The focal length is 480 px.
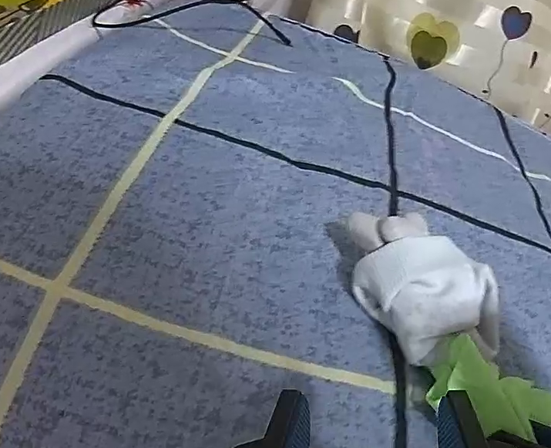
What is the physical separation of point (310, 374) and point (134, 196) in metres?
0.135

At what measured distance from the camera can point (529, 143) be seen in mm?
524

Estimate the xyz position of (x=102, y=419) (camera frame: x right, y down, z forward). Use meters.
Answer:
(-0.069, 0.071, 0.161)

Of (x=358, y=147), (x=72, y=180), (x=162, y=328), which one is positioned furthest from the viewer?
(x=358, y=147)

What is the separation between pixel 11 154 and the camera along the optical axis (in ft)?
0.819

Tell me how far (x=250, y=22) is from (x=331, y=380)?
17.42 inches

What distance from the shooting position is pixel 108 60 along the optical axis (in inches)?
13.92

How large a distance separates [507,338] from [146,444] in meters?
0.213

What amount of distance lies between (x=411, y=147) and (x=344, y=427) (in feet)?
0.903

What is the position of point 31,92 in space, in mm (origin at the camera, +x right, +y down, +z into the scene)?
(-177, -96, 298)

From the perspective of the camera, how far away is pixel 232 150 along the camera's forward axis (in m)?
0.312

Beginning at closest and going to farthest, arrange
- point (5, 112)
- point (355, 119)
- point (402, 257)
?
point (402, 257)
point (5, 112)
point (355, 119)

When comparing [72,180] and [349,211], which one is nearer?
[72,180]

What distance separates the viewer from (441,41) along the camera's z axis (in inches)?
22.24

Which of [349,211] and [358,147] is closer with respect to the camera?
[349,211]

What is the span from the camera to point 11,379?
6.30 inches

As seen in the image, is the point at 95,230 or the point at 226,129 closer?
the point at 95,230

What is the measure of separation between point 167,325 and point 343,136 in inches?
8.91

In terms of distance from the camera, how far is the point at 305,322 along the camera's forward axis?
22.4cm

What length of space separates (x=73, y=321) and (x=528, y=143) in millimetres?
541

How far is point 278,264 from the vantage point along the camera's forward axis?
0.811 feet

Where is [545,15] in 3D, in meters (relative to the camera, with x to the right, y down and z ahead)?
(0.354, -0.307, 0.538)

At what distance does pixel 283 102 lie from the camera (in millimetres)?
381
